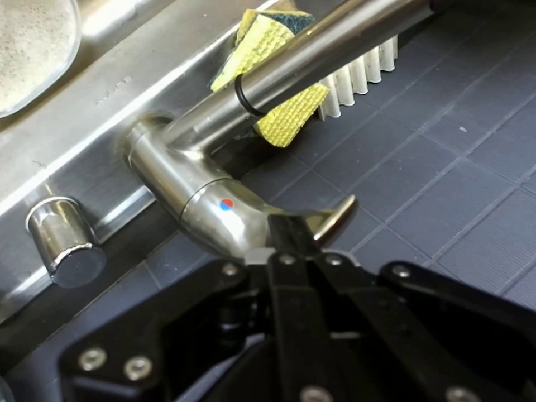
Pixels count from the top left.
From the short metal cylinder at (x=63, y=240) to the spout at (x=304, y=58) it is 21 centimetres.
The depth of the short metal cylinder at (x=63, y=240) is 30 centimetres.
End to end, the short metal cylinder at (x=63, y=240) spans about 8 centimetres.
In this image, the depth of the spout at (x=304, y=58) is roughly 22 centimetres.
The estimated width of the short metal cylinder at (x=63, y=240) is 4 centimetres.
